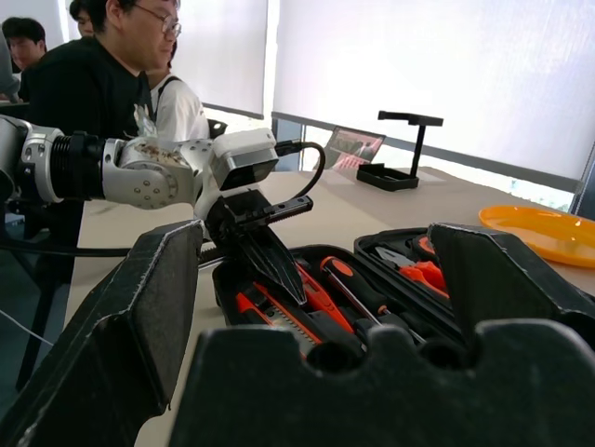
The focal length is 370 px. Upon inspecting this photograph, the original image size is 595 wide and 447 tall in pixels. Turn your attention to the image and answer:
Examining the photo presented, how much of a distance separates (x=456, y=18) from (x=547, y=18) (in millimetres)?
228

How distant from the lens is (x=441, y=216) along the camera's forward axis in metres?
0.59

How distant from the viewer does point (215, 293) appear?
0.30 meters

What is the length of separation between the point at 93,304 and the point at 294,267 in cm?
23.3

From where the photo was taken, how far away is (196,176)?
32.8 cm

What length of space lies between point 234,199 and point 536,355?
0.859ft

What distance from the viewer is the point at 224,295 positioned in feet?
0.93

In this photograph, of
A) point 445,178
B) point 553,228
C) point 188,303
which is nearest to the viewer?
point 188,303

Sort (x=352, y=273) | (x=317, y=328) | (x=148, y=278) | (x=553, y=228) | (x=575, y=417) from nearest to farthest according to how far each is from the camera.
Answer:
(x=575, y=417)
(x=148, y=278)
(x=317, y=328)
(x=352, y=273)
(x=553, y=228)

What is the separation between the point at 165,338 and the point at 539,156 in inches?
40.04

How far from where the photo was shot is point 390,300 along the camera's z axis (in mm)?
306

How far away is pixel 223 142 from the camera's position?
10.14 inches

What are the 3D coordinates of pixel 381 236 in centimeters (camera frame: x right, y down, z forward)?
(10.0, 1.8, 41.9)

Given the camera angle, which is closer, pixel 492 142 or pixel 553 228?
pixel 553 228

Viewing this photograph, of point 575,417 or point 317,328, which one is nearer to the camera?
point 575,417

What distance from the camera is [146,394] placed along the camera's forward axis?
0.217 ft

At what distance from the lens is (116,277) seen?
0.07 meters

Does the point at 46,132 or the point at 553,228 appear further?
the point at 553,228

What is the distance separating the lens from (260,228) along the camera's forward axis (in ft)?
0.99

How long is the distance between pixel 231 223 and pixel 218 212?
0.02 metres

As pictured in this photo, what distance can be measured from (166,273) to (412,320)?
0.24 meters

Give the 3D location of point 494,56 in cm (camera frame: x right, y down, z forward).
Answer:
(50.7, -41.3, 92.0)

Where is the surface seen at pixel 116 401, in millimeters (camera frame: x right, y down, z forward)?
(-29, 30, 60)
